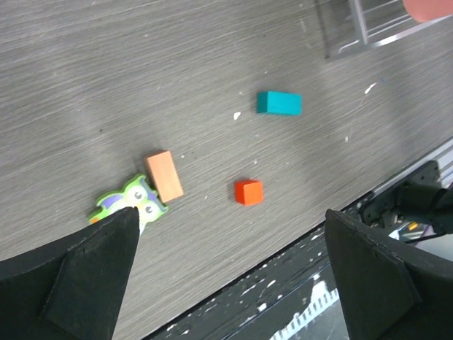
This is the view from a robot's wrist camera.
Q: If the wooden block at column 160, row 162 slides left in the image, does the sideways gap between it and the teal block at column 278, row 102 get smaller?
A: no
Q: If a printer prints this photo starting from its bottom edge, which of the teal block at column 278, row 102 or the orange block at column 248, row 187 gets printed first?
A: the orange block
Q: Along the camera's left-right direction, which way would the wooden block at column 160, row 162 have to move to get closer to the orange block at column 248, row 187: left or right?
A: right
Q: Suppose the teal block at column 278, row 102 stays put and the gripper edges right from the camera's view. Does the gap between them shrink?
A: yes
